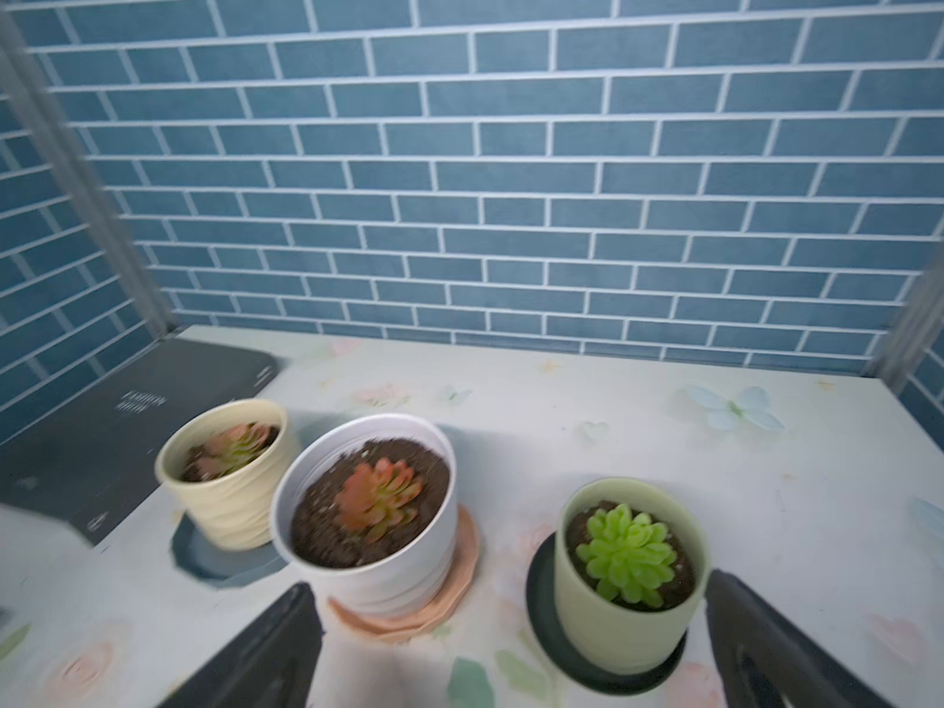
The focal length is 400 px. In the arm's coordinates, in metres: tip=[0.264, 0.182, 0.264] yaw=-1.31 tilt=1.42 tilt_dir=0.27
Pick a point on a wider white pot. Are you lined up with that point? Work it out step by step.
Wider white pot: at (388, 588)
Spot straight below the gripper: below the picture
Gap right in the picture ~ -0.088 m
Gap up in the picture ~ 0.091 m
Picture right, in the arm's axes = (cos(yaw), sin(yaw)) = (cos(-1.31), sin(-1.31)) = (0.258, -0.966)
Picture up, in the arm's axes = (-sin(yaw), cos(yaw)) = (0.966, 0.258)
Move = gap right * picture right + gap up * picture up = -0.088 * (0.258, -0.966) + 0.091 * (0.966, 0.258) = (0.065, 0.108) m
New position = tip + move = (0.264, 0.182) + (0.065, 0.108) = (0.329, 0.290) m
Distance to move = sqrt(0.065**2 + 0.108**2) = 0.126 m
Lined up (within 0.02 m)? 0.126 >= 0.02, so no
